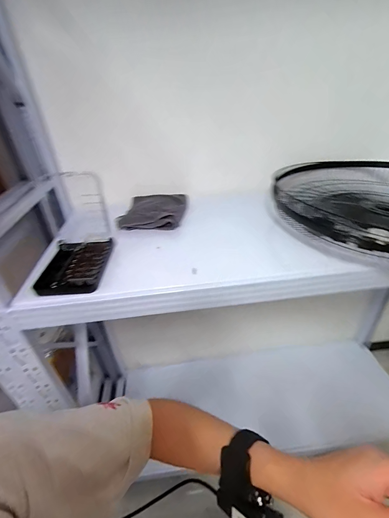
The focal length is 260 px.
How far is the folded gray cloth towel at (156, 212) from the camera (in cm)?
68.0
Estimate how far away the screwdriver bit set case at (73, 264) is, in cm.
50.2
